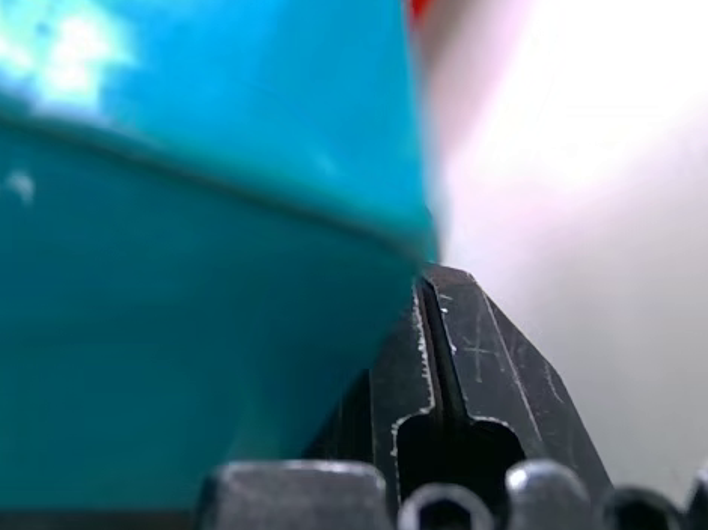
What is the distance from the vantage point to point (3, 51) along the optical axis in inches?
1.87

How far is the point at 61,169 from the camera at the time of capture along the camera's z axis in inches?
1.93

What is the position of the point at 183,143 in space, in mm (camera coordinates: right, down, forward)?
(-14, -10, 50)

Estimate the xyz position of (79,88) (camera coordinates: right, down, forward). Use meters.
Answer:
(-0.023, -0.015, 0.049)

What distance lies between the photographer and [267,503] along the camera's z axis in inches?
1.88

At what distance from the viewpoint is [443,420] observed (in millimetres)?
63

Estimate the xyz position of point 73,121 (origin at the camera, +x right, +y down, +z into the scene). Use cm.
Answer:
(-2.3, -1.2, 4.8)

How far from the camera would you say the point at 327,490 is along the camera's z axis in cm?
5.0

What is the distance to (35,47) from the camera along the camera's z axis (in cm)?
4.9

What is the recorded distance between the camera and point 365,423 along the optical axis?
0.061 metres

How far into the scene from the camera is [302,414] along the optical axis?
0.211 feet

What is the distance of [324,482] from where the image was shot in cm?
5.0
